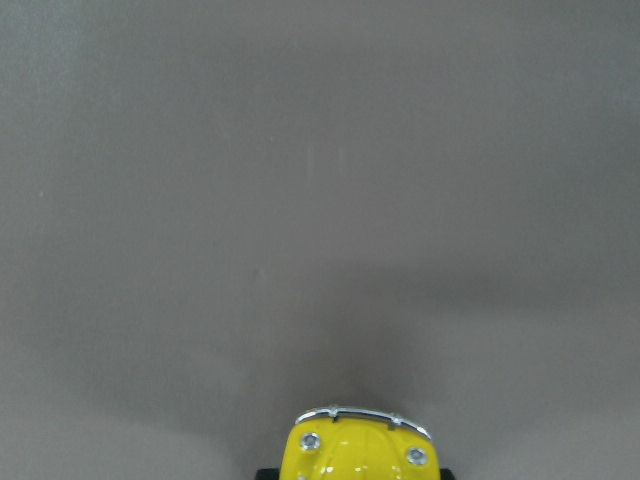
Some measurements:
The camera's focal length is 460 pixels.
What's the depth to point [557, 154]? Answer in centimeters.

The camera sees point [557, 154] at a depth of 18.6 cm.

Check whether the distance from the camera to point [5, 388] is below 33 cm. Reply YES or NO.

YES

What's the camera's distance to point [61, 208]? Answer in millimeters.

The estimated depth of point [61, 208] from the camera is 170 mm.

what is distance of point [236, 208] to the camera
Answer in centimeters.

The range from the camera to point [236, 208] is 17.4 cm.

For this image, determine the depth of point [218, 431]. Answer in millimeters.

The z-distance from the camera to point [218, 431] is 163 mm.

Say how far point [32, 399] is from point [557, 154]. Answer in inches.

Taking depth into account, point [32, 399] and point [557, 154] are 8.5 in apart.

